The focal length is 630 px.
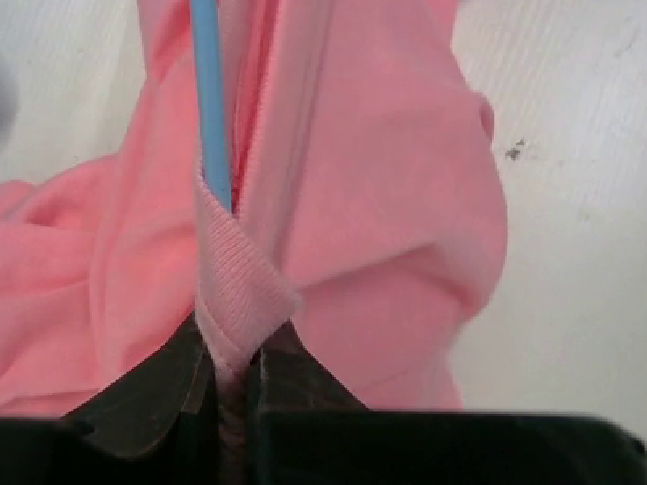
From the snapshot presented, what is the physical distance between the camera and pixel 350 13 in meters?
0.172

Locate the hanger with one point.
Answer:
[204,26]

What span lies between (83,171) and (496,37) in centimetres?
18.1

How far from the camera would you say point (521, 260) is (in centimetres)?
27.2

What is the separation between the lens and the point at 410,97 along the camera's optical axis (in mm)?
186

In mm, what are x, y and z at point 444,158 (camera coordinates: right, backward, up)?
(36, -193, 25)

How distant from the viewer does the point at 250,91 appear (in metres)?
0.140

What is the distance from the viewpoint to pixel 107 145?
27.1cm

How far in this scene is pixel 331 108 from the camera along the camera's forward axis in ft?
0.563

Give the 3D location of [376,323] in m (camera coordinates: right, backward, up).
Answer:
(0.016, -0.192, -0.024)

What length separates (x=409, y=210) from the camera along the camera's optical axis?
0.614ft

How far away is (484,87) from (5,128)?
210 mm

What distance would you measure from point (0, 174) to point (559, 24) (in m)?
0.249

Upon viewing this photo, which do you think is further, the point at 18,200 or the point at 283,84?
the point at 18,200

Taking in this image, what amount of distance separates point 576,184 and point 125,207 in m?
0.185

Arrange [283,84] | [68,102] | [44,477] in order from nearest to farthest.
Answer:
[44,477] → [283,84] → [68,102]

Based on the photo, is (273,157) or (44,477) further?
(273,157)

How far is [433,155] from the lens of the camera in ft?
0.626
